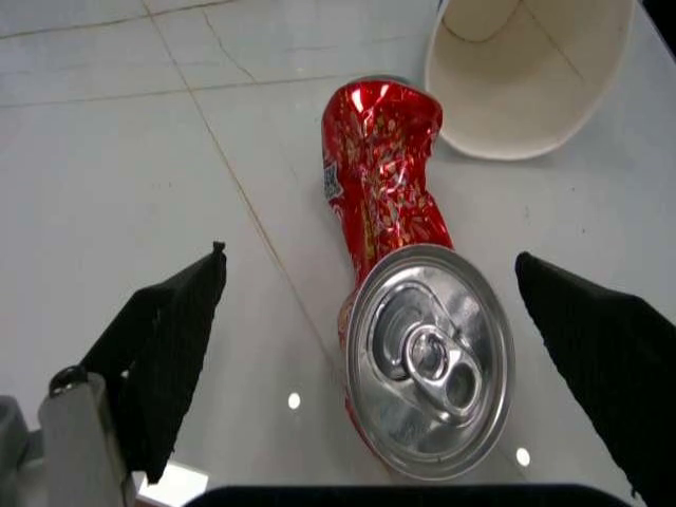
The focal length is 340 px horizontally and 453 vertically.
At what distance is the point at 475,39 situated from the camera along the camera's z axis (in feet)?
0.80
